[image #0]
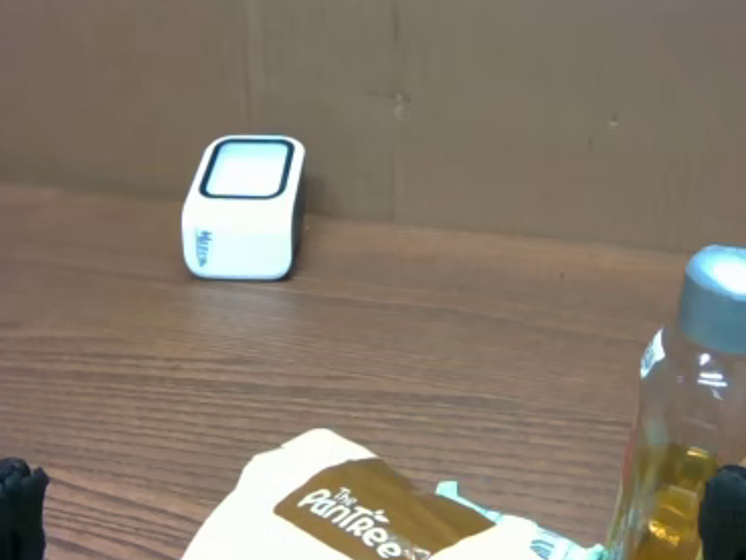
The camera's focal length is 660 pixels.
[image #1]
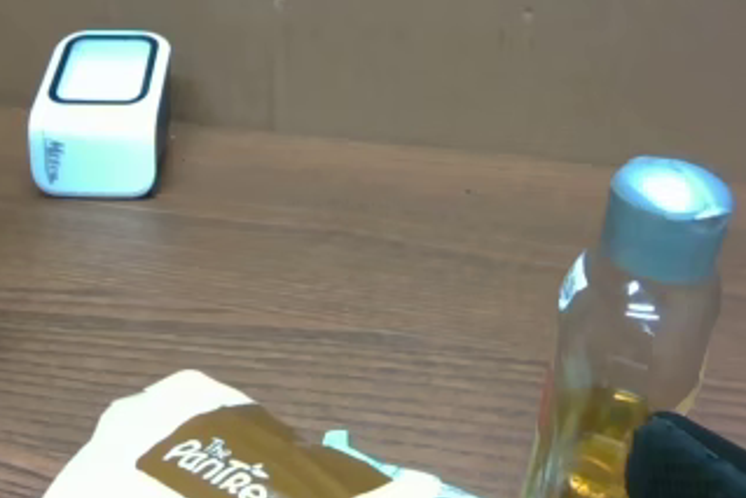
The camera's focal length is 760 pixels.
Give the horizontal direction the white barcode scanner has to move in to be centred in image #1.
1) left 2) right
2

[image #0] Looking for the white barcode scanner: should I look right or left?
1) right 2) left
2

